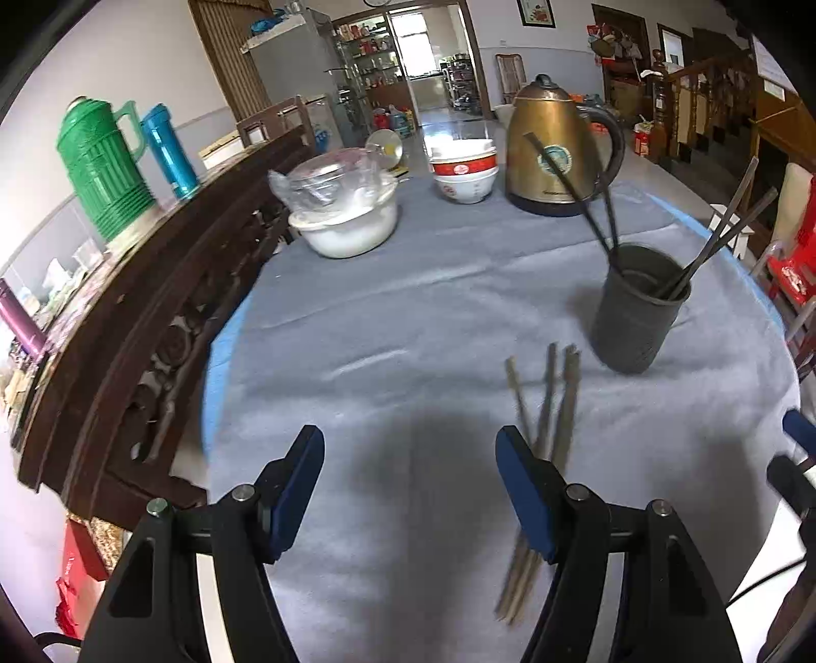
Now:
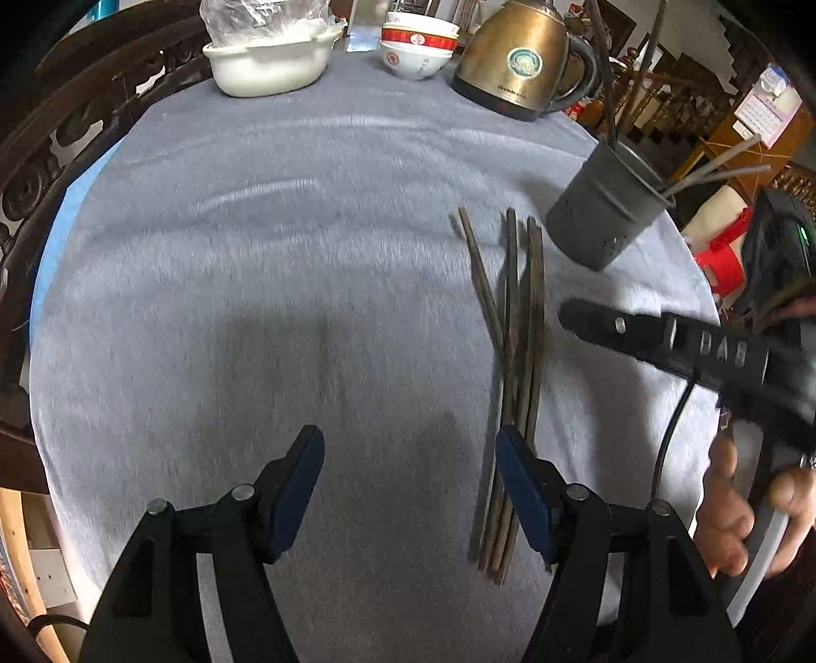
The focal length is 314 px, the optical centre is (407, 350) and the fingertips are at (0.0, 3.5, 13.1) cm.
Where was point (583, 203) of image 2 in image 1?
[611, 323]
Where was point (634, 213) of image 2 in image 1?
[651, 324]
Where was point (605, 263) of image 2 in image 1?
[645, 365]
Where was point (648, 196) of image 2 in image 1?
[657, 307]
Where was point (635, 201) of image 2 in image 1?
[649, 313]
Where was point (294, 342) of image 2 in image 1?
[392, 465]
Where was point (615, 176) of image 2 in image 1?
[626, 297]
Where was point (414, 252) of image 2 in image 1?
[479, 400]
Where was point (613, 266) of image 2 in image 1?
[657, 361]
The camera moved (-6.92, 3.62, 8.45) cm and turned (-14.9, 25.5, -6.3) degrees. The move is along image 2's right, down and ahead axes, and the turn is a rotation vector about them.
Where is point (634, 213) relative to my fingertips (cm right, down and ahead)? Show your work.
Same point in image 1: (651, 324)
Lens distortion: too large to triangulate
Depth ≈ 17.0 cm
Right of the camera ≈ 16.8 cm
Down from the camera ≈ -10.1 cm
From the fingertips = (right, down, depth) − fingertips = (16.8, -10.1, 17.0) − (0.0, 3.5, 13.1) = (16.8, -13.6, 3.9) cm
Would the fingertips close on that exact spot? no
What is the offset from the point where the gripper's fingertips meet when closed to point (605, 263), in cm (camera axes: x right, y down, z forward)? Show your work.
Same point in image 1: (645, 365)
Lens distortion: too large to triangulate
Depth ≈ 22.7 cm
Right of the camera ≈ 17.3 cm
Down from the camera ≈ -7.5 cm
From the fingertips = (right, down, depth) − fingertips = (17.3, -7.5, 22.7) − (0.0, 3.5, 13.1) = (17.3, -11.0, 9.6) cm
Would the fingertips close on that exact spot? no
